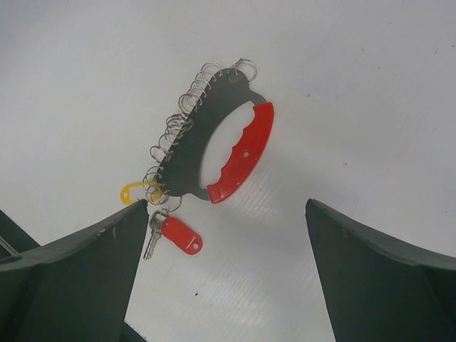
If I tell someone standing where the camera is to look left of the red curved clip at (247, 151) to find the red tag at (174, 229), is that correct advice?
yes
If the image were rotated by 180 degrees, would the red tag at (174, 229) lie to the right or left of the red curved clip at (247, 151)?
right
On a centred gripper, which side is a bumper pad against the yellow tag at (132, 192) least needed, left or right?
right
